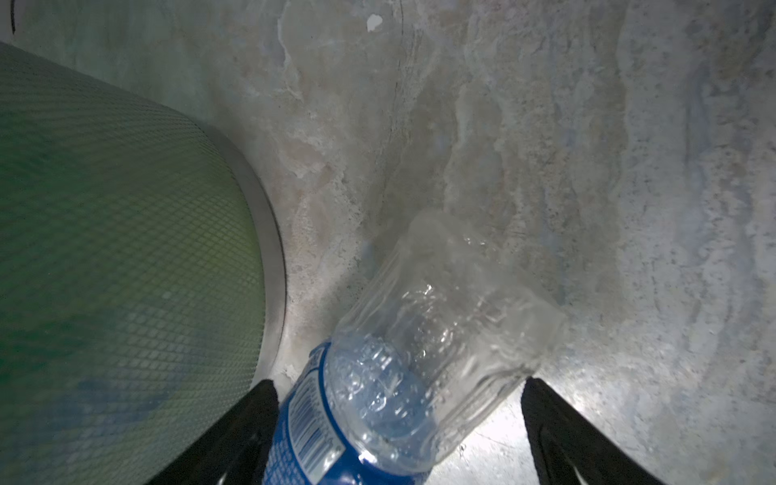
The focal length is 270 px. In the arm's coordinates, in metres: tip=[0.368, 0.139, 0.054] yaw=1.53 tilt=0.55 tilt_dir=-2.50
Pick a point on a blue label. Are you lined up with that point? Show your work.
Blue label: at (313, 457)
Spot straight below the gripper: (429, 339)
Gap right in the picture ~ -0.024 m
Gap up in the picture ~ -0.018 m
Picture right, in the arm's axes = (cos(yaw), sin(yaw)) = (cos(1.53), sin(1.53)) = (0.041, 0.999)
Picture up, in the arm's axes = (-sin(yaw), cos(yaw)) = (-0.999, 0.041)
Move = gap right * picture right + gap up * picture up = -0.024 * (0.041, 0.999) + (-0.018) * (-0.999, 0.041) = (0.017, -0.025) m
Target = tip + move = (0.368, 0.139) + (0.017, -0.025) = (0.385, 0.114) m
Length of the move = sqrt(0.017**2 + (-0.025)**2) = 0.030 m
Lined up (within 0.02 m)? 0.030 >= 0.02, so no
